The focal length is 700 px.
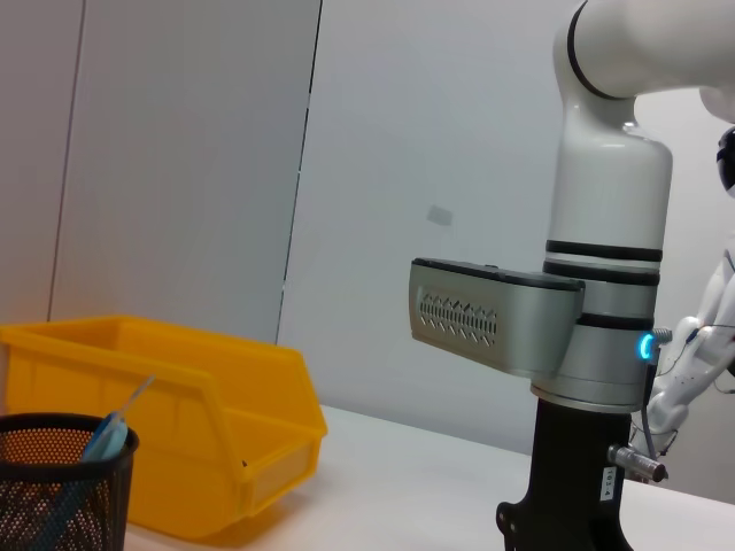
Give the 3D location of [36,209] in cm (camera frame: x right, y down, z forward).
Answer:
(-24.0, -5.1, 52.4)

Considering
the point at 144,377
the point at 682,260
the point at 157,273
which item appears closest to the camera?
the point at 144,377

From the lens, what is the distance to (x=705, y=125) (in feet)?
7.170

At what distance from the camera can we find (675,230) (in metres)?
2.203

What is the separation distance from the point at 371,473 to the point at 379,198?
353 millimetres

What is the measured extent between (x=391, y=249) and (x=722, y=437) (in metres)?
1.728

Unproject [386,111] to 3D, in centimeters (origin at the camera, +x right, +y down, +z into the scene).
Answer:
(3.3, -20.6, 86.3)

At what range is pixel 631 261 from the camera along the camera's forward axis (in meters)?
0.375

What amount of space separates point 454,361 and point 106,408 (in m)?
0.463

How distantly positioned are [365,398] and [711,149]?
177.8cm

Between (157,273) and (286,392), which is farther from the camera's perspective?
(157,273)

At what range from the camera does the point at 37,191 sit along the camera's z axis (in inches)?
20.54

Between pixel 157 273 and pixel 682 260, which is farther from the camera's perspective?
pixel 682 260

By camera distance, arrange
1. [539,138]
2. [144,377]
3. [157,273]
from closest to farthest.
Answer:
1. [144,377]
2. [157,273]
3. [539,138]

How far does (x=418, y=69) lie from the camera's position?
85.0 centimetres

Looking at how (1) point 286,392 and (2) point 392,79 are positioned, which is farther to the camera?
(2) point 392,79

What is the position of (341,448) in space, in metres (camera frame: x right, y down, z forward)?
(-0.018, 0.175, 0.721)

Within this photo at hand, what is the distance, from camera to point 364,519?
552mm

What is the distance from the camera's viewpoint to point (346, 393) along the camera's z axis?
884 mm

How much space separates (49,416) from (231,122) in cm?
43.6

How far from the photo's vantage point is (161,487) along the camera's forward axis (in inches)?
18.54

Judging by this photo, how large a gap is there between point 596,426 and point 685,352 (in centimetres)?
160.7

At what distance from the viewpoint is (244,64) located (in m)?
0.747
